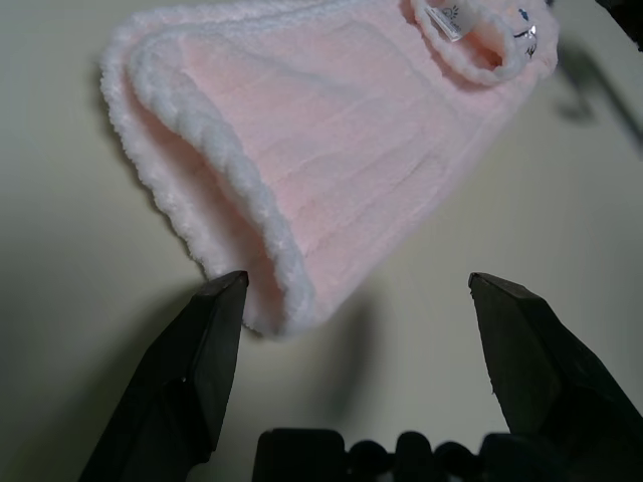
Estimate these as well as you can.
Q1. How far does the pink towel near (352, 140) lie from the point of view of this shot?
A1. ~14.3 centimeters

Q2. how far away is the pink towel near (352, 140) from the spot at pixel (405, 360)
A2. ~8.8 centimeters

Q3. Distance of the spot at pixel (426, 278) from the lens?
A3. ~18.2 centimeters

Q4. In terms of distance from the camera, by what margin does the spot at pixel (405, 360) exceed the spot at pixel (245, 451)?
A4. ~4.3 centimeters

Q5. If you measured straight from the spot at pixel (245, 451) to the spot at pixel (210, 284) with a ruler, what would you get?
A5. ~5.1 centimeters

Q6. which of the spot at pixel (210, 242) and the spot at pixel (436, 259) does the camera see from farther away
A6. the spot at pixel (436, 259)

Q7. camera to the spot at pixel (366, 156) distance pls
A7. ~14.6 centimeters

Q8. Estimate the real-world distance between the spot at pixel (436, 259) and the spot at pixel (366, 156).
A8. ~7.2 centimeters

